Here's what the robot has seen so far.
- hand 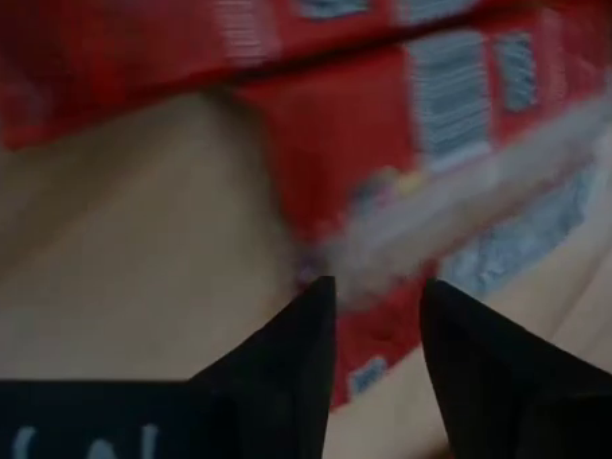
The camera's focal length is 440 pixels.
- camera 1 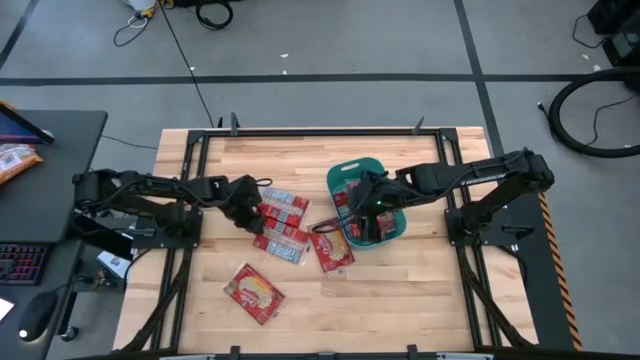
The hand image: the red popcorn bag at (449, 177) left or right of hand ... Right.
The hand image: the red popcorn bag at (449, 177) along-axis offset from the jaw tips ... 2.7 centimetres.
